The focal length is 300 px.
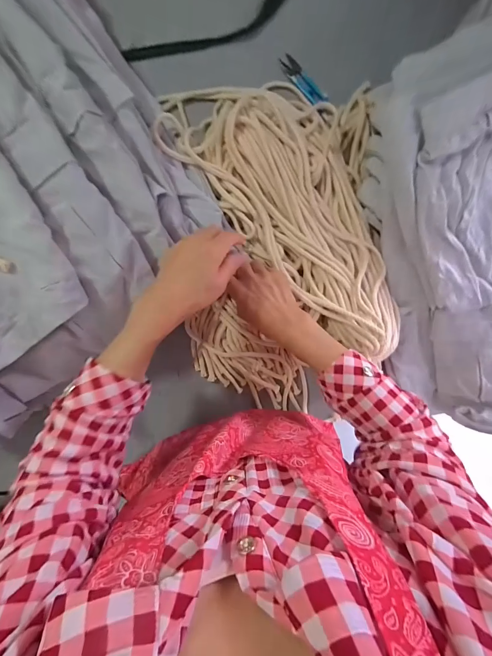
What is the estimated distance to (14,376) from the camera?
0.358 meters

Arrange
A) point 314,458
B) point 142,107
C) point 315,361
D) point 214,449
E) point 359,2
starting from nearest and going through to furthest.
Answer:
point 314,458 → point 214,449 → point 315,361 → point 142,107 → point 359,2

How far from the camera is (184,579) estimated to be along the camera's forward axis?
0.154 meters

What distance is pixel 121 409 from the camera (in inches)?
11.29

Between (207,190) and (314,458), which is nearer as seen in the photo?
(314,458)

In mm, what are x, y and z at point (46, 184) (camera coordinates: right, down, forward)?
(-196, -141, 293)

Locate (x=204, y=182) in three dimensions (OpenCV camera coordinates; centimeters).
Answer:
(-5.6, -19.4, 39.6)

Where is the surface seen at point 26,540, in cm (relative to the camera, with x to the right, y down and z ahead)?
(-15.0, 14.5, 20.2)

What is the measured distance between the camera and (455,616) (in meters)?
0.140

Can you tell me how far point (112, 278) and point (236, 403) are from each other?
265 millimetres

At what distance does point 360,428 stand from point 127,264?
0.324m

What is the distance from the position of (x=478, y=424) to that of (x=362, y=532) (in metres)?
0.370

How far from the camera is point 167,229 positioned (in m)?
0.358

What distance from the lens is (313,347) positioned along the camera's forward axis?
348 millimetres

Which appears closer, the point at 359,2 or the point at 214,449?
the point at 214,449

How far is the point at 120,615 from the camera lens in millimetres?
138

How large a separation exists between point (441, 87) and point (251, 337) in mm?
368

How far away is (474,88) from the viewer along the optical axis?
31.7 centimetres

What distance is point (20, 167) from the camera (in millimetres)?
284

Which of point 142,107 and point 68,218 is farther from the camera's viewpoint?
point 142,107

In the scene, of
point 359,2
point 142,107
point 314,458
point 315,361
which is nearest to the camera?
point 314,458

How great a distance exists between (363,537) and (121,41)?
25.89 inches

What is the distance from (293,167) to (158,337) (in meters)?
0.288
